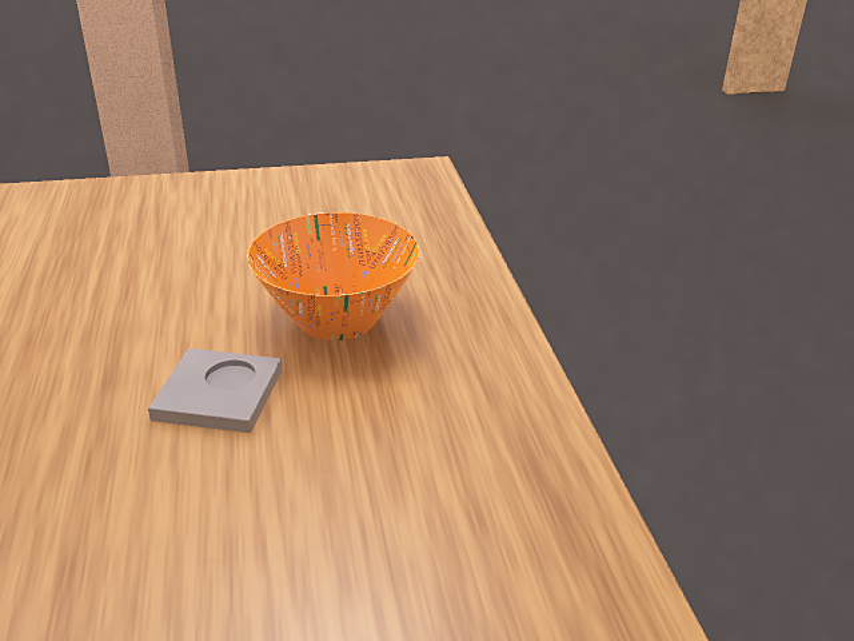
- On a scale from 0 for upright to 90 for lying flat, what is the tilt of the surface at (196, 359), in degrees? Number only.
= 90
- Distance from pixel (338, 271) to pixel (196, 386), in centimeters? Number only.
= 18.0
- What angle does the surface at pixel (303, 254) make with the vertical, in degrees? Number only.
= 29
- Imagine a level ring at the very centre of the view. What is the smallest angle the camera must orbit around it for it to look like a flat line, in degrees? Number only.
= 33
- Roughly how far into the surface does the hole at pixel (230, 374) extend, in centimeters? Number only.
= 0.5
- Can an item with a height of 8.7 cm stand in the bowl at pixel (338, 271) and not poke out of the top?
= No
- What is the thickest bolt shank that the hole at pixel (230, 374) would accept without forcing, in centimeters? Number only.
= 3.8
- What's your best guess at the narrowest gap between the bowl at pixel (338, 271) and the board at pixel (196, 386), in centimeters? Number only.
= 3.6
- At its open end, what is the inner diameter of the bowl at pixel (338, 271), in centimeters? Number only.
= 13.6
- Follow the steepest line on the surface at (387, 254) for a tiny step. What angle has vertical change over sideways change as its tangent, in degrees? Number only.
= 61
